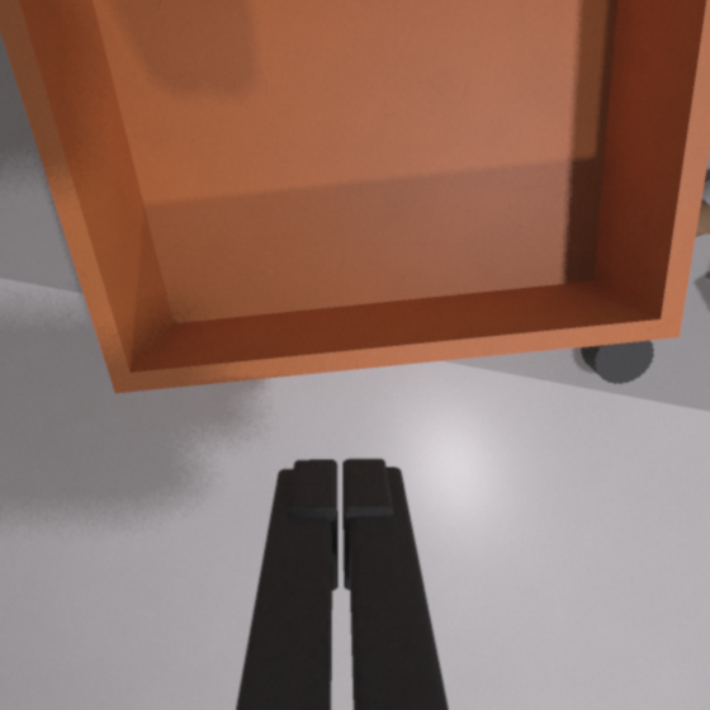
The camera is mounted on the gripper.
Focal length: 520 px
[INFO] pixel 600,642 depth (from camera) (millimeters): 257
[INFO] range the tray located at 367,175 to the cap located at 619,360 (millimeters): 109
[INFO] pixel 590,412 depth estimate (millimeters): 205
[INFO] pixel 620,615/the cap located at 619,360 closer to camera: cap located at 619,360
